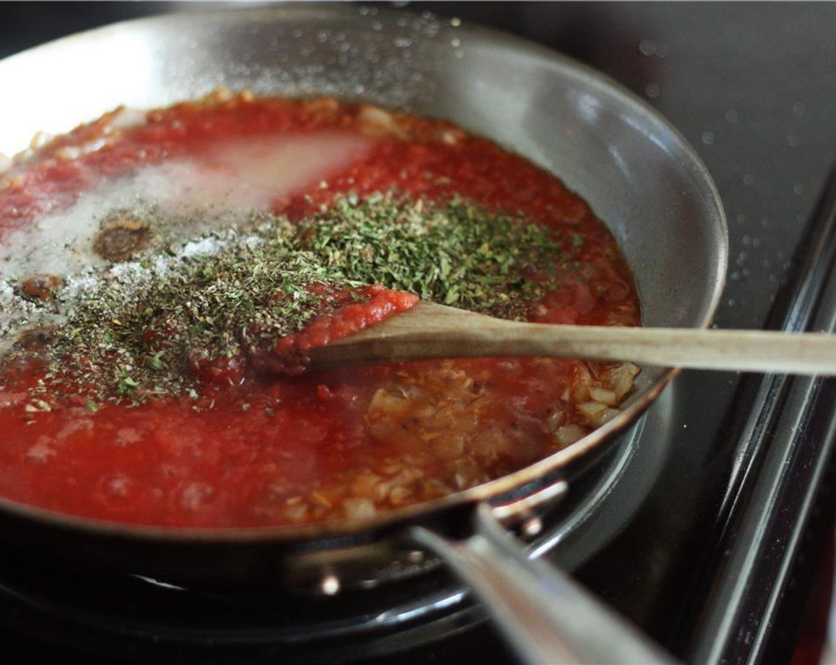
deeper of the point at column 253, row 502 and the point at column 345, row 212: The point at column 345, row 212
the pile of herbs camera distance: 38.0 cm
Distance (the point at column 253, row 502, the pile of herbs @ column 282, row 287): 6.9 cm
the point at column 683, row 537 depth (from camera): 34.4 cm
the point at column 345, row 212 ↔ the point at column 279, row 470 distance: 11.4 cm
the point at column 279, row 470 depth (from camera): 34.8 cm
